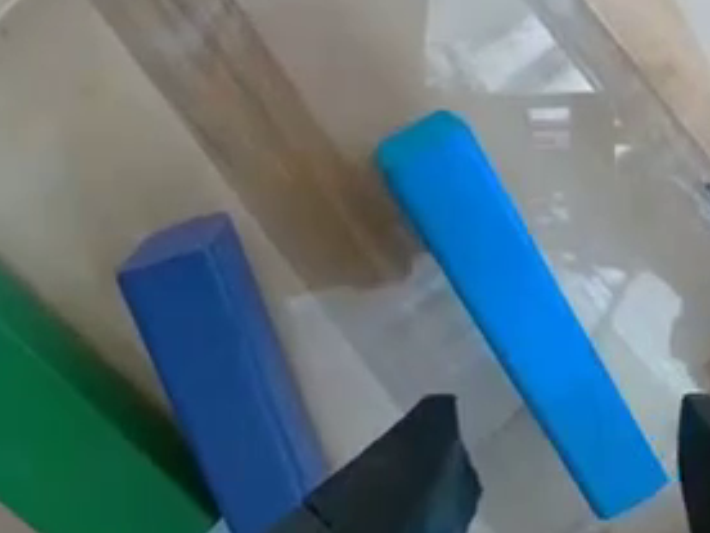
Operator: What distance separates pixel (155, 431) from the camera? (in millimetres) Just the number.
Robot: 158
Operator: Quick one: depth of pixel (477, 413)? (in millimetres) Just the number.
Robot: 167
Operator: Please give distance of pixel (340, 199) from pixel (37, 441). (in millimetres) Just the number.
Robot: 65
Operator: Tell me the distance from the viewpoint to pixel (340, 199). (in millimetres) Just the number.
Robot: 154
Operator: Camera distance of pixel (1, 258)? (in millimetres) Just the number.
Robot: 155
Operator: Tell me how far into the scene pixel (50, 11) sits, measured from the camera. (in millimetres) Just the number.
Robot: 144
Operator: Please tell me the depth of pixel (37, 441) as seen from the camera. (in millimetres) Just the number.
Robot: 148
